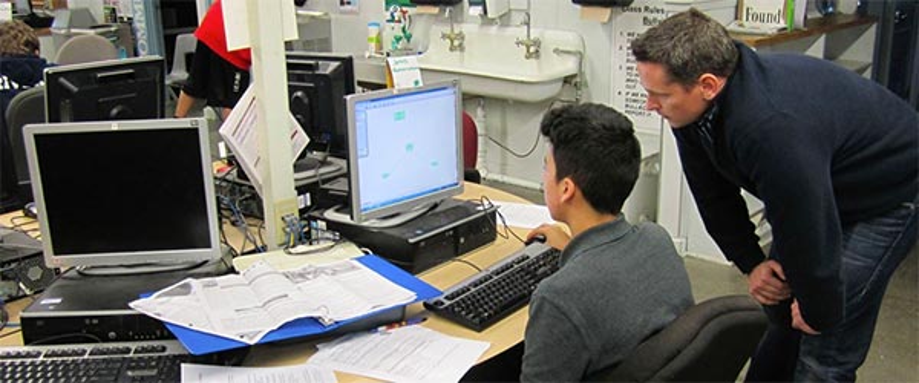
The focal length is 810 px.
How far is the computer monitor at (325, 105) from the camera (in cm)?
260.4
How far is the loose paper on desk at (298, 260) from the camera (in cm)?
203.9
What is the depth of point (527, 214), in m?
2.555
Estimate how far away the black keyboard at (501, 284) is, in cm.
191.2
